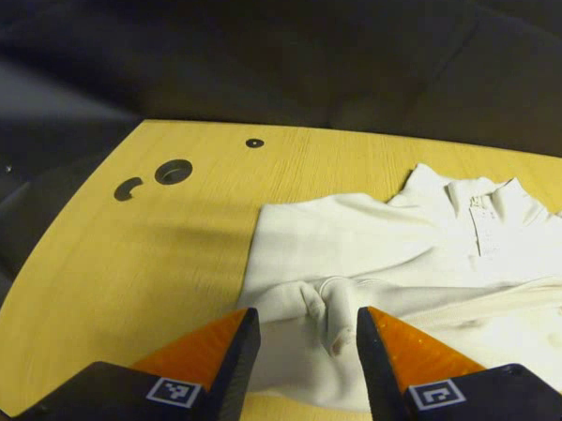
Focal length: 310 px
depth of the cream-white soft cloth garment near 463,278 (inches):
10
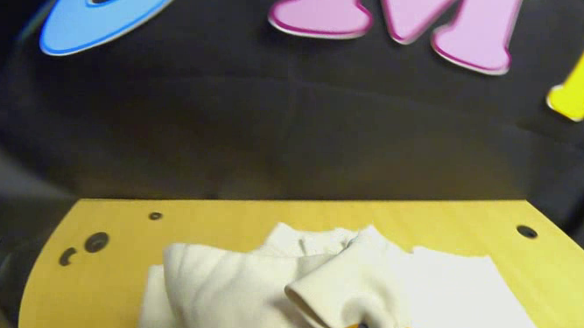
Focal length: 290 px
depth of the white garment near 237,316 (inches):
6
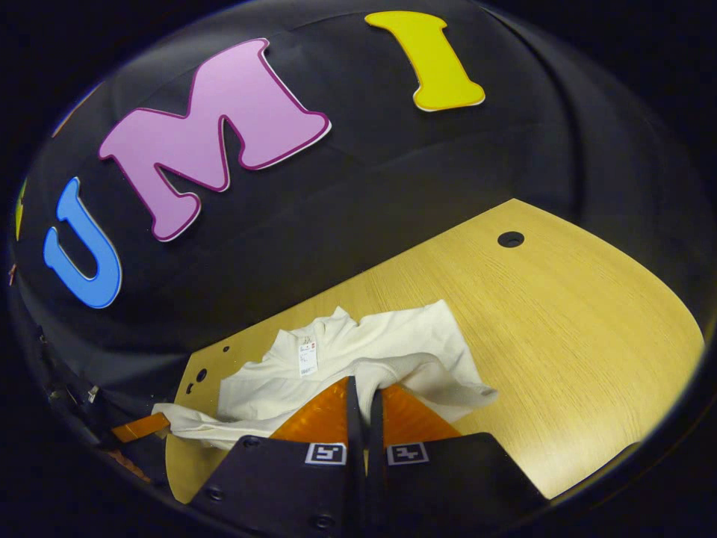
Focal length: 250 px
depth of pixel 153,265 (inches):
13
